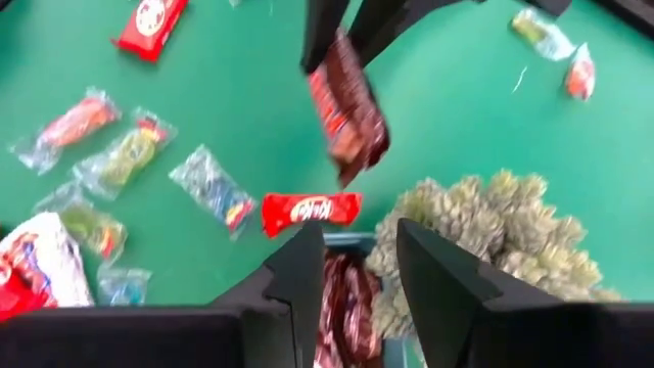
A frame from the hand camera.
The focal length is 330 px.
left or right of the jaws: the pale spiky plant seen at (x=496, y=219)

Right

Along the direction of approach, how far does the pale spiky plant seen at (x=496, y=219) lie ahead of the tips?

78 mm

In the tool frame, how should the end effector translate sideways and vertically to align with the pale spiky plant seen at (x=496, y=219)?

89 mm right, 33 mm down

